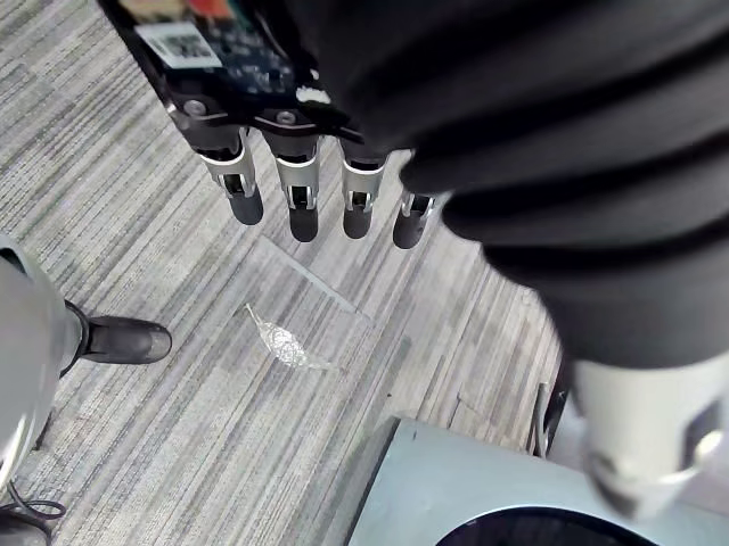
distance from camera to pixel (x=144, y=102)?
around 0.549 metres

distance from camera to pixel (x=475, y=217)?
around 0.081 metres

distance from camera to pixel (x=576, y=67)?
around 0.050 metres

